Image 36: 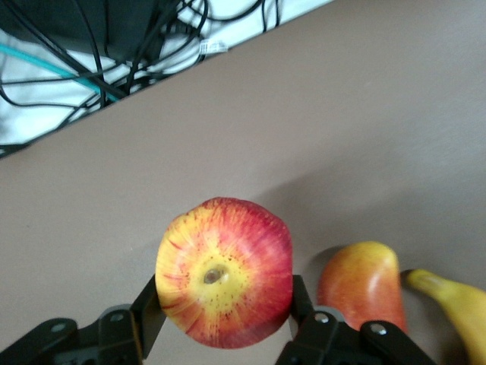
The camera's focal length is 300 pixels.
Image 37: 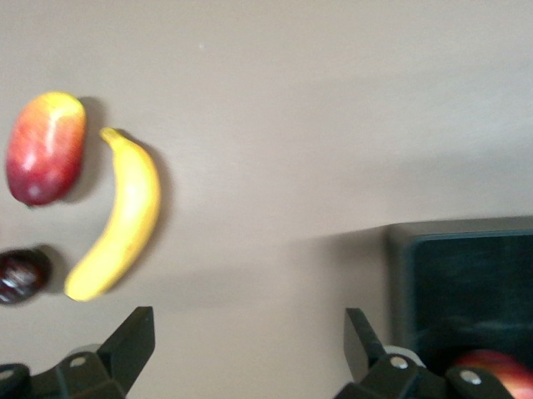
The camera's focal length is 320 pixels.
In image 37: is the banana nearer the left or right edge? left
